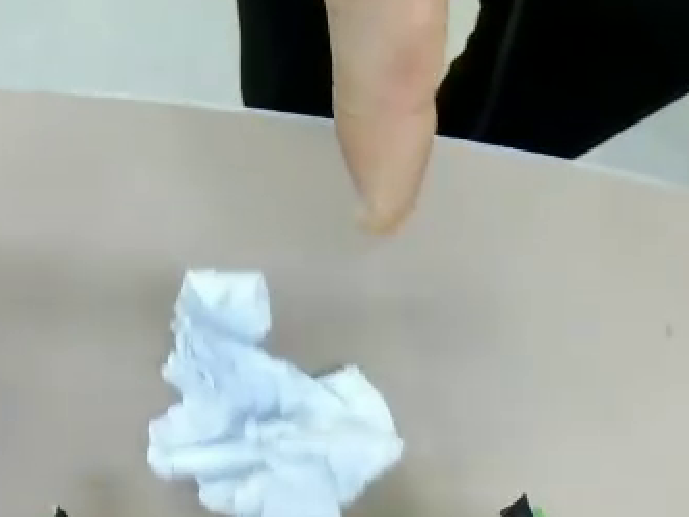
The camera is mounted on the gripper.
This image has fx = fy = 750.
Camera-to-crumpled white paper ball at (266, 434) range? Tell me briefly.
Approximately 16.8cm.
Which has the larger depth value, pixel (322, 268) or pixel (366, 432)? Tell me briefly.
Pixel (322, 268) is the farther one.
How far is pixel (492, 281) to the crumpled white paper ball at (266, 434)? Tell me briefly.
Looks like 8.0cm.
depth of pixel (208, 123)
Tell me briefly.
20.7cm from the camera.
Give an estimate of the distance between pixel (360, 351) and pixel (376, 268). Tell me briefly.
I'd say 2.3cm.
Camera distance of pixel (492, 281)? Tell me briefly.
Around 21.0cm.
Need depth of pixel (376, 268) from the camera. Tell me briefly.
Pixel (376, 268) sits about 20.5cm away.
